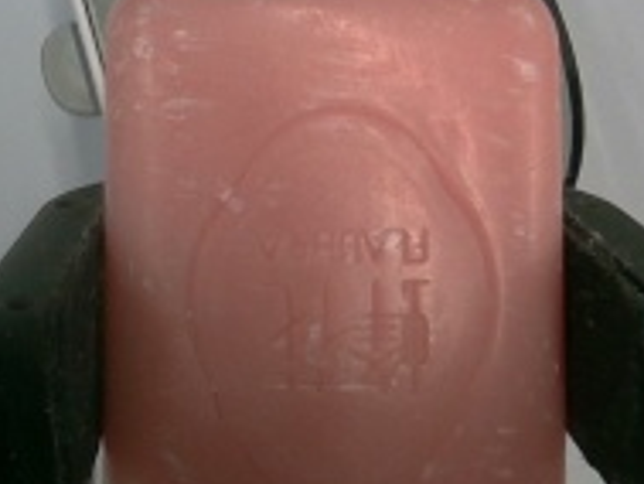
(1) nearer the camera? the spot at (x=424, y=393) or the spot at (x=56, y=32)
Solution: the spot at (x=424, y=393)
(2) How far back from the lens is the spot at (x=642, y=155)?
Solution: about 19.0 centimetres
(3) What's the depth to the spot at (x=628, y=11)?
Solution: about 19.4 centimetres
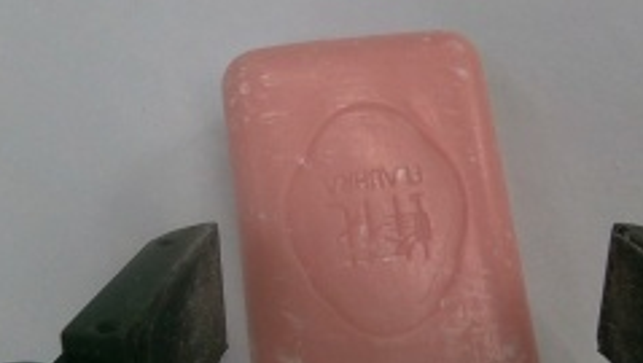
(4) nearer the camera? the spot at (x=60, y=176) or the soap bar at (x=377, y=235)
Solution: the soap bar at (x=377, y=235)
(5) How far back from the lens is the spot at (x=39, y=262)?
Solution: about 13.3 centimetres
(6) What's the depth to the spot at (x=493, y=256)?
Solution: about 10.2 centimetres
